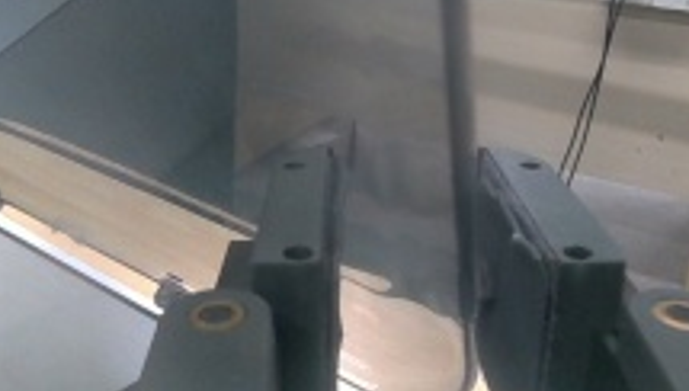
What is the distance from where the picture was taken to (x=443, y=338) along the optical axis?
0.098 metres

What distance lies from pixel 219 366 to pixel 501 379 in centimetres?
3.9

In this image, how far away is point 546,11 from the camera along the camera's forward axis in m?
1.239

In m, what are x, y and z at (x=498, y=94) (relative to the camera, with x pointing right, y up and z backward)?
(0.304, 0.201, -1.368)

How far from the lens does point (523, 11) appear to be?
4.143 ft

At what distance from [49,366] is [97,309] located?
0.141 feet

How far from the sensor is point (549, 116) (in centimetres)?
132.3

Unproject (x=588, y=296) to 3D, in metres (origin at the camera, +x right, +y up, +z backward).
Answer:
(0.025, -0.010, -0.071)

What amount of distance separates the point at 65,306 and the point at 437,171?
133 millimetres

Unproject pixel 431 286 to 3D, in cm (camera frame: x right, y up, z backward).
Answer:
(1.2, -1.2, -9.6)

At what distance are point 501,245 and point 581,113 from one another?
127.2 cm

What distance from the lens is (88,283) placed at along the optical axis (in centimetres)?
17.6

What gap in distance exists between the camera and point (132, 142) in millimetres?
154

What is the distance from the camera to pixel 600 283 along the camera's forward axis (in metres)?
0.071

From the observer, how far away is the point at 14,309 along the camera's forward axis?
0.205m

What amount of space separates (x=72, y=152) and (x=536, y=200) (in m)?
0.128

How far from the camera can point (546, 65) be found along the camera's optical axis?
1282mm
